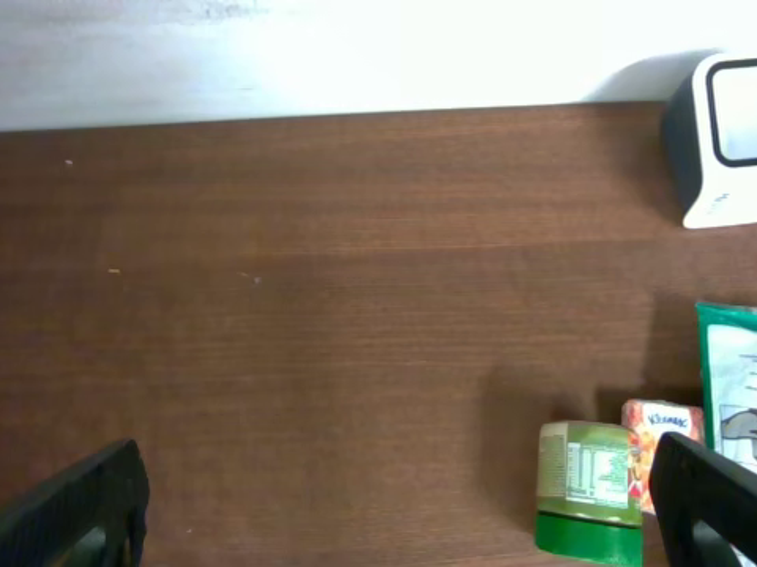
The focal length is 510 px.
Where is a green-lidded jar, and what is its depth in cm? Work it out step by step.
Position in the image: (587, 496)
Edge pixels: (537, 491), (639, 494)
Size in pixels = √((639 − 537)² + (494 − 491)²) = 102 px
True size ≈ 6.3 cm
Distance = focal length × true size ÷ size in pixels = 510 × 6.3 ÷ 102 = 31.5 cm
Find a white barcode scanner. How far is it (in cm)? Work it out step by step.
Position in the image: (735, 134)
Edge pixels: (726, 54), (745, 222)
Size in pixels = √((745 − 726)² + (222 − 54)²) = 169 px
True size ≈ 13.9 cm
Distance = focal length × true size ÷ size in pixels = 510 × 13.9 ÷ 169 = 41.9 cm
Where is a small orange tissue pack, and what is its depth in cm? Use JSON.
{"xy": [655, 418], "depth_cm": 37.2}
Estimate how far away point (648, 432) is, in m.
0.37
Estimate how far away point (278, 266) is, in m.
0.44
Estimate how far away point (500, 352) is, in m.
0.42
